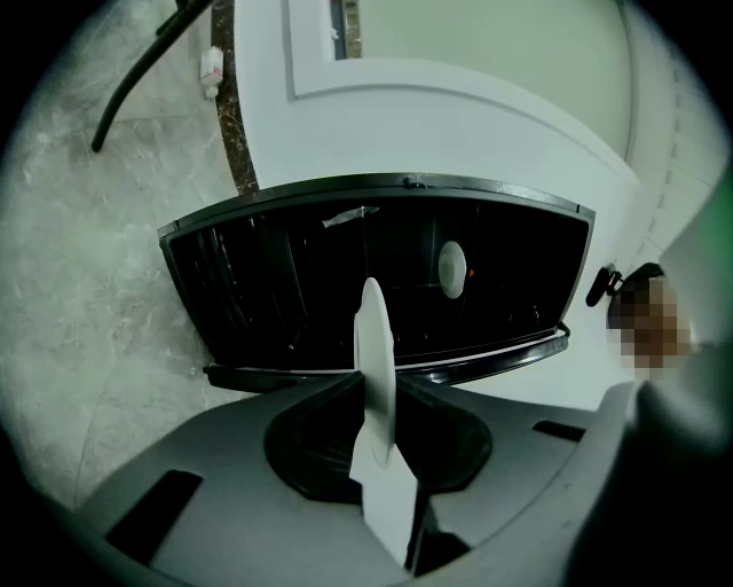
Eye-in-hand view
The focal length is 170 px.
please estimate depth for the surface at (307, 145)
[centimeters] Answer: Around 41.7 centimeters.
The surface at (307, 145) to the surface at (235, 174), how far? [centimeters] Answer: Around 28.5 centimeters.
Which lies at the greater depth: the surface at (425, 164) or the surface at (479, 193)? Answer: The surface at (425, 164).
Find the real distance, not the image one, between the surface at (274, 237) and the surface at (425, 164). [centimeters] Answer: Around 49.9 centimeters.
